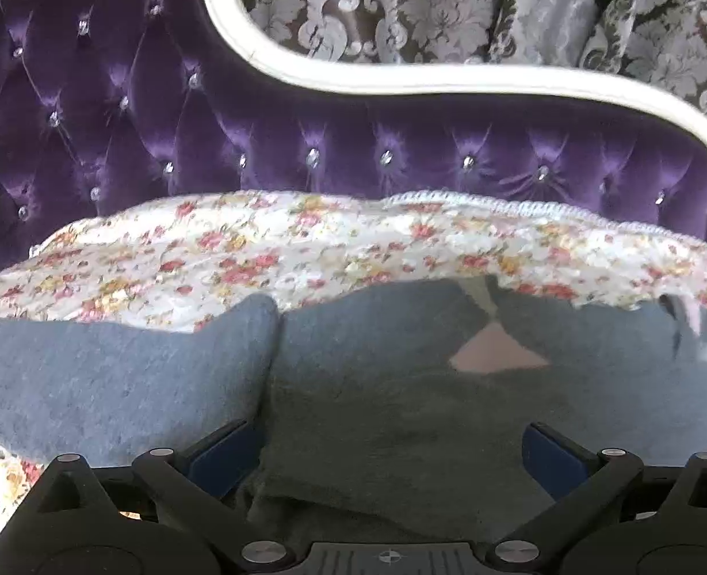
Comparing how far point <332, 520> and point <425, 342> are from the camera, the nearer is point <332, 520>.
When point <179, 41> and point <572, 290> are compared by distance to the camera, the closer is point <572, 290>.
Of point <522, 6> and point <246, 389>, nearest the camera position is point <246, 389>.
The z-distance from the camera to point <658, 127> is 42.4 centimeters.
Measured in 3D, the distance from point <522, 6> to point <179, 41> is 41.2 centimeters.
